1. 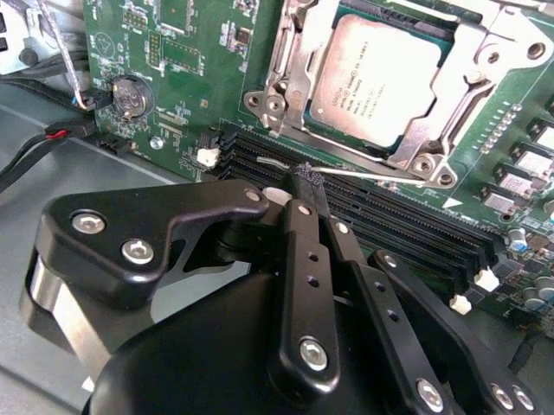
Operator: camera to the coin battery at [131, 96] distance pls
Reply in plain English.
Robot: Roughly 7.1 inches.
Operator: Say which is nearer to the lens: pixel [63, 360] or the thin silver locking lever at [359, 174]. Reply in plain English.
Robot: Going with pixel [63, 360].
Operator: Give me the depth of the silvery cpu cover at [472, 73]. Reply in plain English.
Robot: Its depth is about 4.8 inches.
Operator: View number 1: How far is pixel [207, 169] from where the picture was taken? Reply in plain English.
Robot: I'd estimate 7.5 inches.
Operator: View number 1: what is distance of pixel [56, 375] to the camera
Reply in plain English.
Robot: Pixel [56, 375] sits about 4.7 inches away.
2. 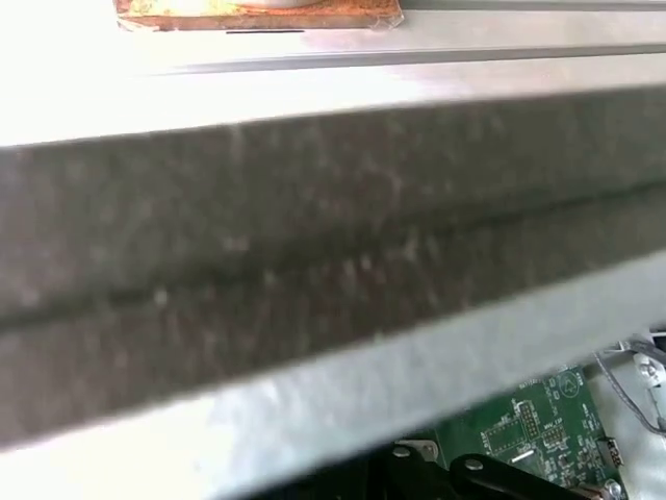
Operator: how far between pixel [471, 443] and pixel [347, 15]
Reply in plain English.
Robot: approx 9.2 inches
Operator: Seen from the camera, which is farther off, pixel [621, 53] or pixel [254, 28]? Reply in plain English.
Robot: Pixel [621, 53] is the farther one.
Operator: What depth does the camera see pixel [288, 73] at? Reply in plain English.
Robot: 8.7 inches.
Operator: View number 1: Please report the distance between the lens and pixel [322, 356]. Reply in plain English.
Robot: Somewhere near 2.5 inches.
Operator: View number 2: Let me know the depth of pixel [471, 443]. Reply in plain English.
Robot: The depth is 7.1 inches.
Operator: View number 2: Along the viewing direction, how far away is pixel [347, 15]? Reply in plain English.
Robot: 9.2 inches, roughly.
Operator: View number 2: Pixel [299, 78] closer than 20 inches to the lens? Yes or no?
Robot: Yes.
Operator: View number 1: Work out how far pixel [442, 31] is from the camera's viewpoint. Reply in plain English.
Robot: 4.6 inches.
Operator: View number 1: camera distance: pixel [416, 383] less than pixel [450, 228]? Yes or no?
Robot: Yes.
